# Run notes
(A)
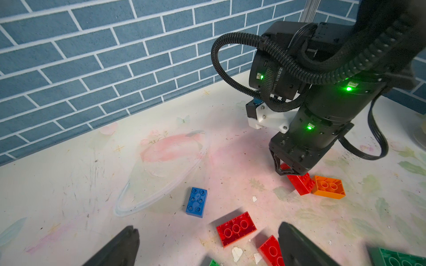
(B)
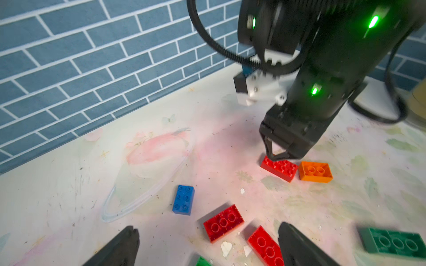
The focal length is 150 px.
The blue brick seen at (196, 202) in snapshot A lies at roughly 29 cm from the camera.
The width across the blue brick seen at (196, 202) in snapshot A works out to 3 cm.
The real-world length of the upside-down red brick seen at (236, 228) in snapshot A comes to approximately 6 cm.
